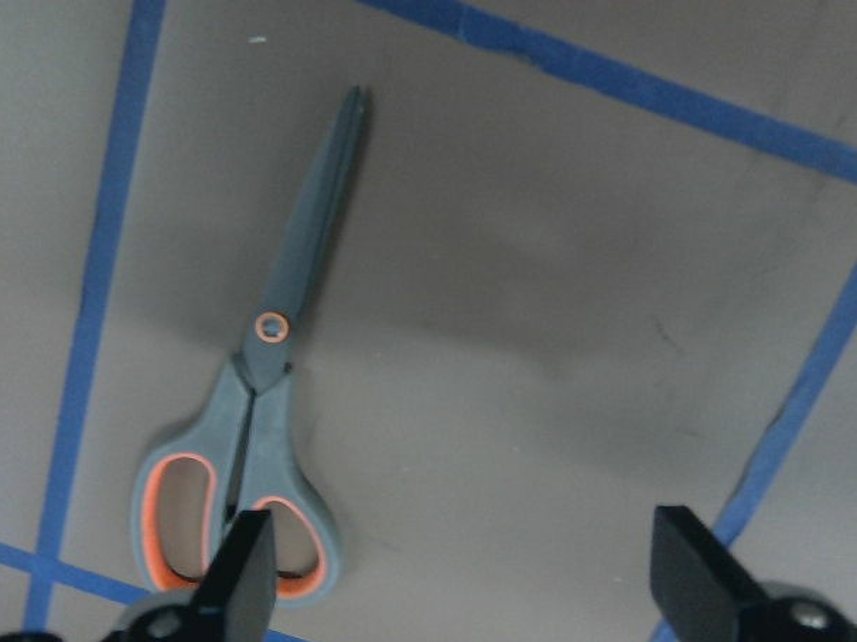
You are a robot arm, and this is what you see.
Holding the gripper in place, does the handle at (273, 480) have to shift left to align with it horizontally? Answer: nope
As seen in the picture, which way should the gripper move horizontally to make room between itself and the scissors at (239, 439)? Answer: right
